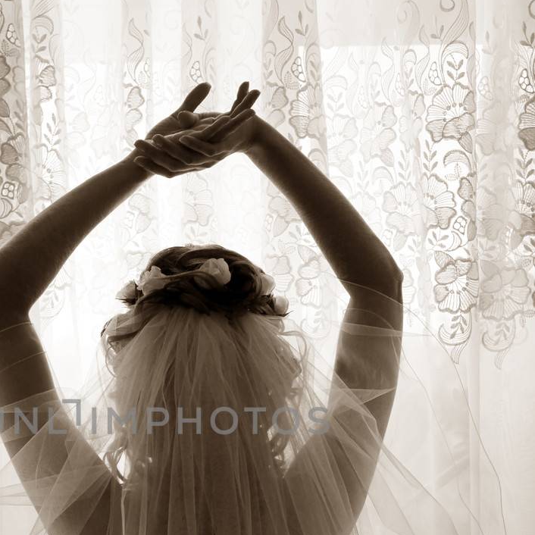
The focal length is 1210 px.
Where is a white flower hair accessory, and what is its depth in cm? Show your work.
Location: (208, 276)
Opposite edges: (126, 283), (286, 297)
Size in pixels = √((286 - 126)² + (297 - 283)²) = 161 px
Actual size ≈ 19.6 cm
Depth = focal length × actual size / size in pixels = 1210 × 19.6 / 161 = 147.3 cm
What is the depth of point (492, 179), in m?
2.032
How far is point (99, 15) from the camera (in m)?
2.096
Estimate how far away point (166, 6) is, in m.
2.091
